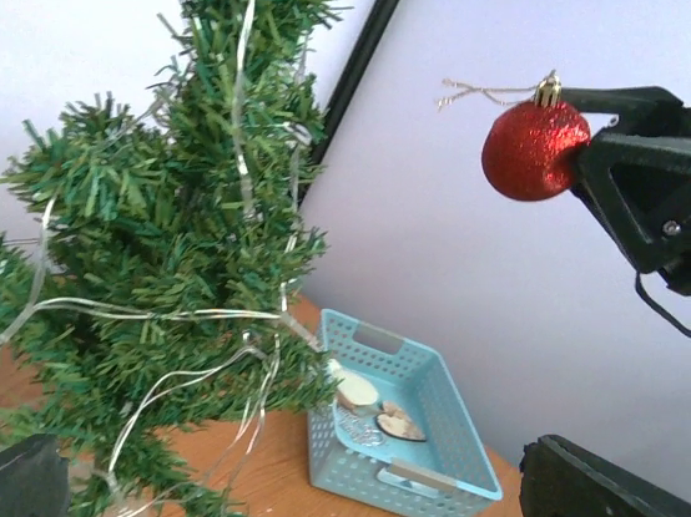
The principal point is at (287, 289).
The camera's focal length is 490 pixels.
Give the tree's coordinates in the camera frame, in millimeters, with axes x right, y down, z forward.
(-63, -32, 241)
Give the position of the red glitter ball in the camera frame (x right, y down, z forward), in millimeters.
(113, -68, 222)
